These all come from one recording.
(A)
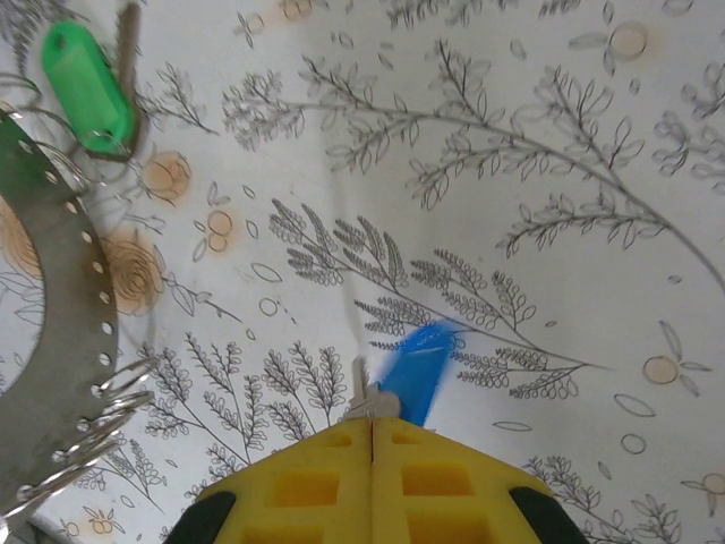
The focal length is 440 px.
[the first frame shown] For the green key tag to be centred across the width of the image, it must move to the right.
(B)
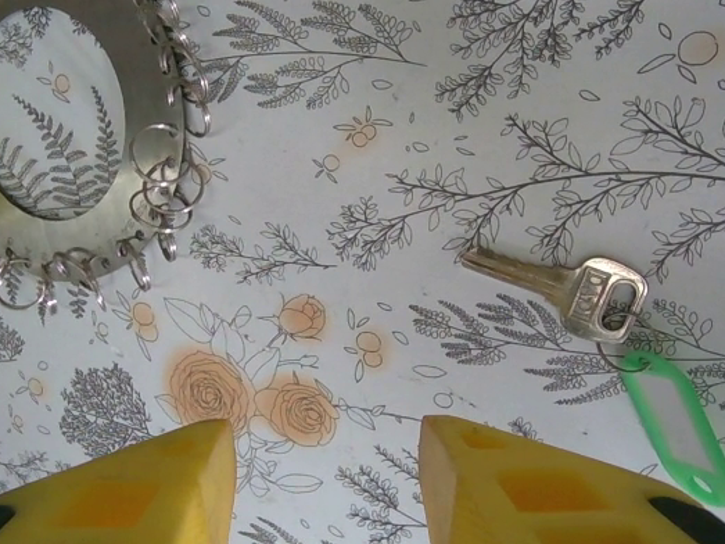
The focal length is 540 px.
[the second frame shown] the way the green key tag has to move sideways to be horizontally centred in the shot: left.
